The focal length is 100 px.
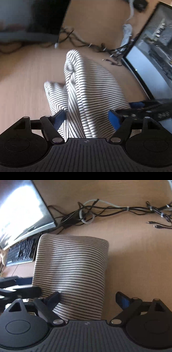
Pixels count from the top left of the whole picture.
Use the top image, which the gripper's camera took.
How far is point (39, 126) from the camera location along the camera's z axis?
0.08 meters

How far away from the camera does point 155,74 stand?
0.34 meters

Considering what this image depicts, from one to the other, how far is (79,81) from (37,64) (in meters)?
0.18

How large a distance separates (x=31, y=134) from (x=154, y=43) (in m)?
0.53

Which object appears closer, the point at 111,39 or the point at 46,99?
the point at 46,99

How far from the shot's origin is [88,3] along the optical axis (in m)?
0.29

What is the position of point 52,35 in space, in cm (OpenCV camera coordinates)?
(-7.4, -11.0, 18.8)

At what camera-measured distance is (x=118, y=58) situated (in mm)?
486

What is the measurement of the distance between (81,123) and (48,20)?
20.3cm

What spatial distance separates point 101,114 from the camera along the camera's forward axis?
13.8 centimetres

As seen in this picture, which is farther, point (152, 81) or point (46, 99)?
point (152, 81)

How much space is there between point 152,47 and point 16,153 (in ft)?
1.78

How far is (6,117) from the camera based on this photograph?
13.9 cm

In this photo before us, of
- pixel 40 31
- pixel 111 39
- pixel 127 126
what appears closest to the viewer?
pixel 127 126

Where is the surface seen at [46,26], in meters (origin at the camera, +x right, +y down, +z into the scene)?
(-0.082, -0.126, 0.168)

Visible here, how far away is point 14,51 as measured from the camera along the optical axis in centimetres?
25.0

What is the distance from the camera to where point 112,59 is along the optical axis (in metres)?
0.47

